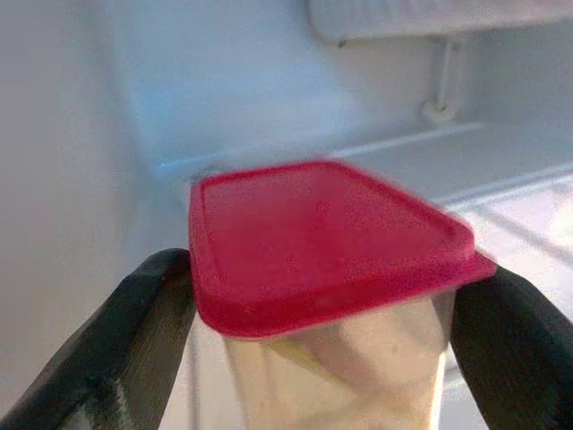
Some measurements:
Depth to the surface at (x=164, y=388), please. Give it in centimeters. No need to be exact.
That's 7 centimeters.

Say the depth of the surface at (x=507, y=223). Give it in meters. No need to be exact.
The surface at (x=507, y=223) sits about 0.22 meters away.

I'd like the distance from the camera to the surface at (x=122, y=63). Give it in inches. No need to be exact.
I'd estimate 10 inches.

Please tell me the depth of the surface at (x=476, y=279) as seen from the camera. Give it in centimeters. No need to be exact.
It's about 8 centimeters away.

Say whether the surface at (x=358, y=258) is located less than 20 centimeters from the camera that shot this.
yes

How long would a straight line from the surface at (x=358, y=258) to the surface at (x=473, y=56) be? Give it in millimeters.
Somewhere around 342 millimeters.

